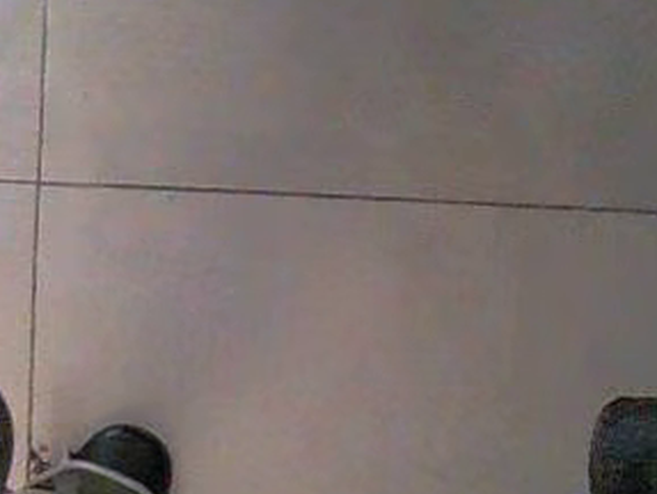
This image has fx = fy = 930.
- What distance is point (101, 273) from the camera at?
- 62.5 cm
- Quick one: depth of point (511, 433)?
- 66.2 cm
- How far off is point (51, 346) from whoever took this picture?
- 61.7 cm
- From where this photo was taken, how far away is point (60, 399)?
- 61.5 cm
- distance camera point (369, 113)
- 65.8 cm
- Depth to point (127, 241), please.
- 62.8 cm
